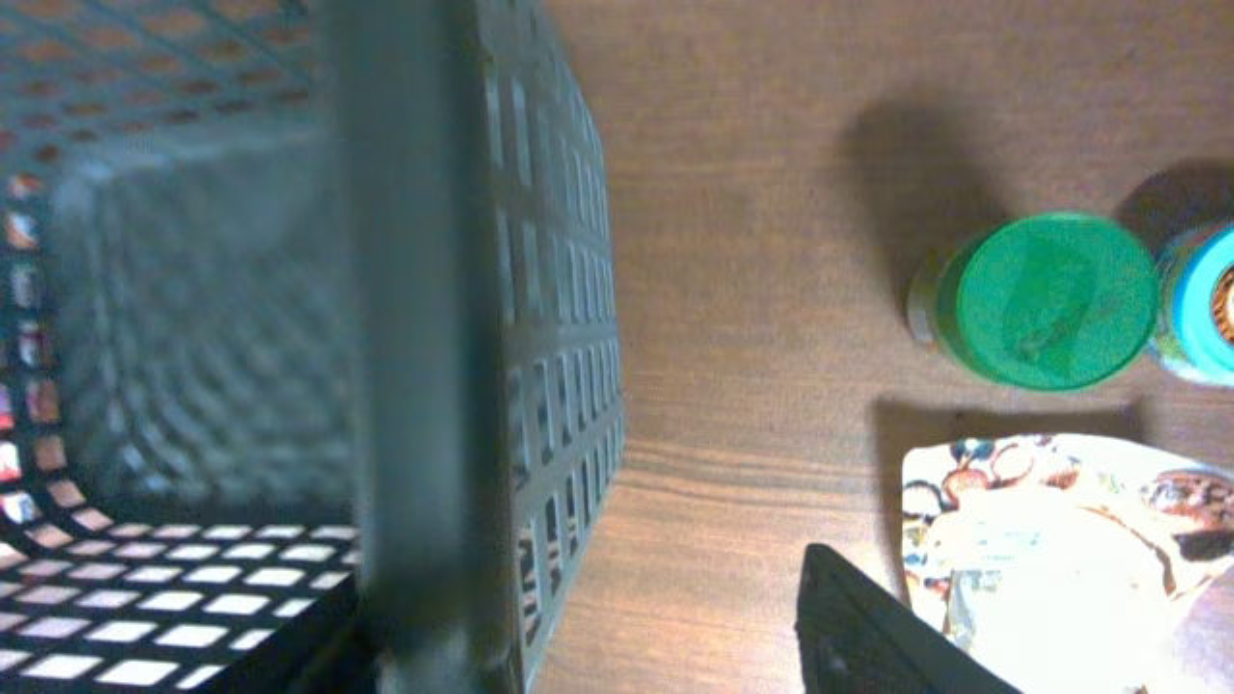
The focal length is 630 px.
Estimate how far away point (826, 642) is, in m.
0.082
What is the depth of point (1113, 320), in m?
0.222
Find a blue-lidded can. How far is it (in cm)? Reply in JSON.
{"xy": [1192, 338], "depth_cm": 25.8}
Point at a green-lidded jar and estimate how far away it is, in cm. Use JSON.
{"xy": [1034, 307], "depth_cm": 22.7}
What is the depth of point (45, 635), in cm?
26.8
